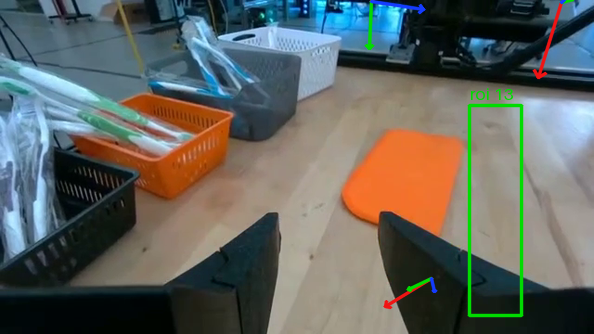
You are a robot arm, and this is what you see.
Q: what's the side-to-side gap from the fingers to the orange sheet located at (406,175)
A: right 4.2in
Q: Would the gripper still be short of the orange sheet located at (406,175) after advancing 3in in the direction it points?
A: yes
